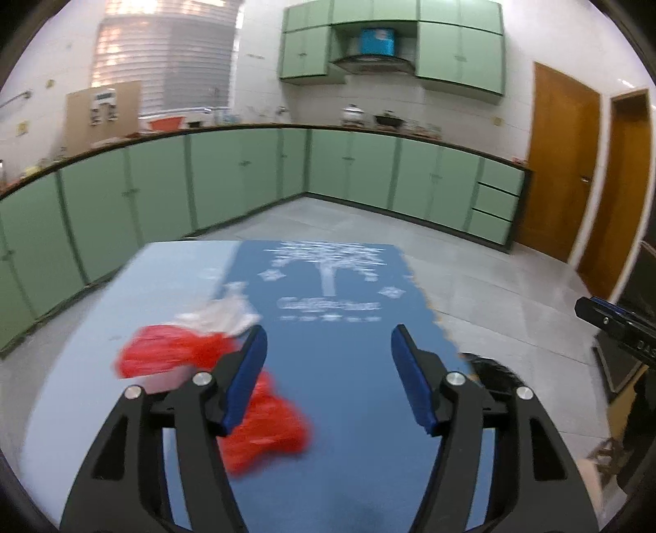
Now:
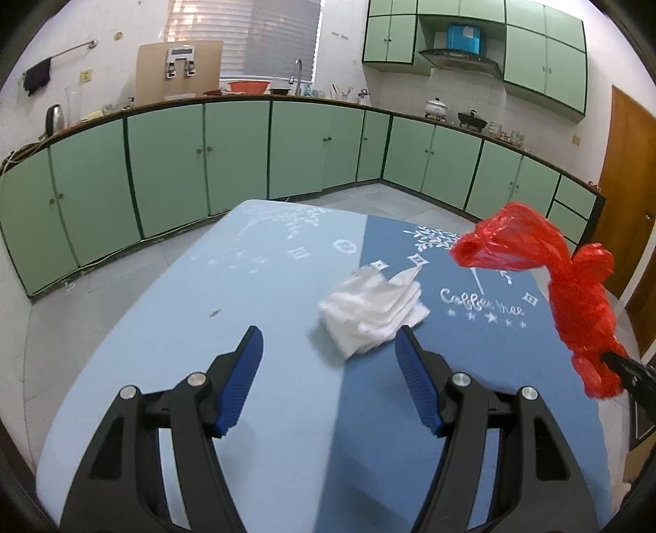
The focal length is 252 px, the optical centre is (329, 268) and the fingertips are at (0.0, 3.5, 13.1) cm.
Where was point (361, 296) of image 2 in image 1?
[200, 313]
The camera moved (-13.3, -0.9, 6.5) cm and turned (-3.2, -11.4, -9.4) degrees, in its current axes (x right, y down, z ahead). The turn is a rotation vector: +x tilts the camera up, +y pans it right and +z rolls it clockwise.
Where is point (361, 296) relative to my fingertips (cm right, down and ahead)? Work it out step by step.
In image 1: (200, 313)
Lens distortion: too large to triangulate
Depth: about 21.9 cm
Right of the camera = (x - centre x) * depth / focal length = (361 - 329) * 21.9 / 252 = 2.8 cm
Down from the camera = (y - centre y) * depth / focal length = (296 - 268) * 21.9 / 252 = 2.4 cm
From the fingertips = (right, down, depth) - fingertips = (2.8, 2.4, 21.9) - (0.0, 3.5, 13.1) = (2.8, -1.1, 8.8) cm
Between the fingers? no
